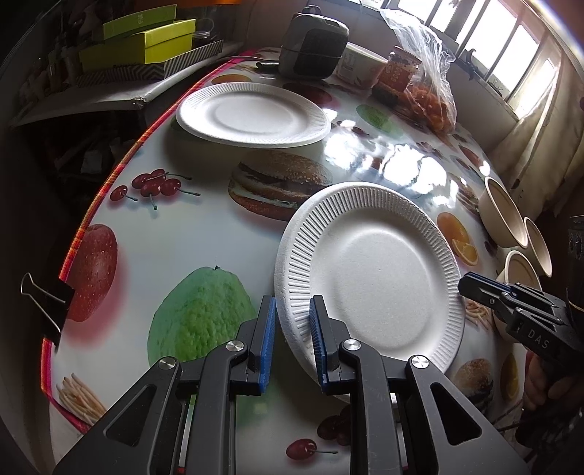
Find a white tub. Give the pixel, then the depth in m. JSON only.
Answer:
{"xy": [360, 64], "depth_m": 0.335}

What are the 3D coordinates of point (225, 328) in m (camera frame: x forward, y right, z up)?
(0.128, -0.040, -0.051)

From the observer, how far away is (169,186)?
16.5 centimetres

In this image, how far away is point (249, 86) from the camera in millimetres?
254

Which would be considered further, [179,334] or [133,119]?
[133,119]

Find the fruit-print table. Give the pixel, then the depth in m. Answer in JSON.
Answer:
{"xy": [175, 227], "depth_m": 0.151}

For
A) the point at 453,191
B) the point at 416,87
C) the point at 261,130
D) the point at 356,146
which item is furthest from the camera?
the point at 416,87

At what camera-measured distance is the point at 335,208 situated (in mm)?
164

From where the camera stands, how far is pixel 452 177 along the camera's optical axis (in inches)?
11.55

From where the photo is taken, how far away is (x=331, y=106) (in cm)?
29.4

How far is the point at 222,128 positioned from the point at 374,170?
172mm

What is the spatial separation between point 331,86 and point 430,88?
0.795 ft

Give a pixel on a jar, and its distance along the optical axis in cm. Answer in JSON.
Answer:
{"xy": [399, 71], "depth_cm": 30.1}

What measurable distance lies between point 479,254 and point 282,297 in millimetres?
273

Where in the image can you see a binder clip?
(47,303)

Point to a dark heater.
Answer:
[314, 44]

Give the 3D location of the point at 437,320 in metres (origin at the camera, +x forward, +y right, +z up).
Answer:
(0.152, 0.124, -0.064)

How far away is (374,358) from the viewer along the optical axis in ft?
0.226

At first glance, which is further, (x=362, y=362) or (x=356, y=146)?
(x=356, y=146)

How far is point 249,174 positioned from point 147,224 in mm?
97

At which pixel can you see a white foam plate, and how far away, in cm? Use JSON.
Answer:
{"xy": [379, 278], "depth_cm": 16.0}

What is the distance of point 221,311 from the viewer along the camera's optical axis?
133 mm

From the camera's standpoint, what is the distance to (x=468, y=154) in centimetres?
40.3
